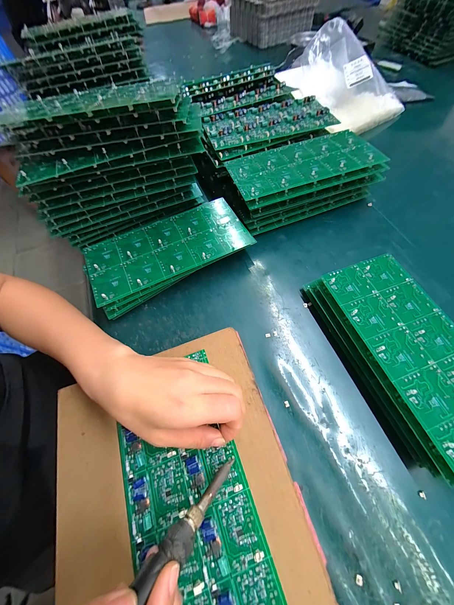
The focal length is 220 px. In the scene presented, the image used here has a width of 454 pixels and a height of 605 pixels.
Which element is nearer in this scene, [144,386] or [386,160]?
[144,386]

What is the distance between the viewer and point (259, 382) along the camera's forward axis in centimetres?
26.4

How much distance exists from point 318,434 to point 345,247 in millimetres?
275

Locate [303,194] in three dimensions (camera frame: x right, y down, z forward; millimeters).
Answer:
(116, -164, 331)

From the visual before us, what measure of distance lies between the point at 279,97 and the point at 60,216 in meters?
0.455

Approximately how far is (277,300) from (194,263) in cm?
12.8

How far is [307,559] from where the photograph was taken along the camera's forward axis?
181 mm

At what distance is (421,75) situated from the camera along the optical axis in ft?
2.019

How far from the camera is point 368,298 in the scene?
26.2cm

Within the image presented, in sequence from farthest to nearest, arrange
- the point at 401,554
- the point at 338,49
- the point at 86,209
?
the point at 338,49 → the point at 86,209 → the point at 401,554

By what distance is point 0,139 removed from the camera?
105.2 centimetres

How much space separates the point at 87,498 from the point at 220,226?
0.347 m

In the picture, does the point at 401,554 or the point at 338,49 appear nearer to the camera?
the point at 401,554

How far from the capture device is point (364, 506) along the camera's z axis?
0.209 meters

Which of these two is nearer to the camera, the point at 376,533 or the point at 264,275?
the point at 376,533

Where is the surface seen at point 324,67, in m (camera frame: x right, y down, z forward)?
(0.200, -0.483, 0.447)

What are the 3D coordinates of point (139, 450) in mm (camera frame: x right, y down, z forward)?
(-86, 144, 212)

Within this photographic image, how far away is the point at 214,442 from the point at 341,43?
0.720 meters

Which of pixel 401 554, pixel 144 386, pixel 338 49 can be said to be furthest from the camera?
pixel 338 49

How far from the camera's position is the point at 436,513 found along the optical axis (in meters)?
0.204

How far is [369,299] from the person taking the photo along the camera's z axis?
0.859 ft

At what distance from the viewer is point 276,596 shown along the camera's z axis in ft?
0.544

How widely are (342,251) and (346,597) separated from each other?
37.8cm
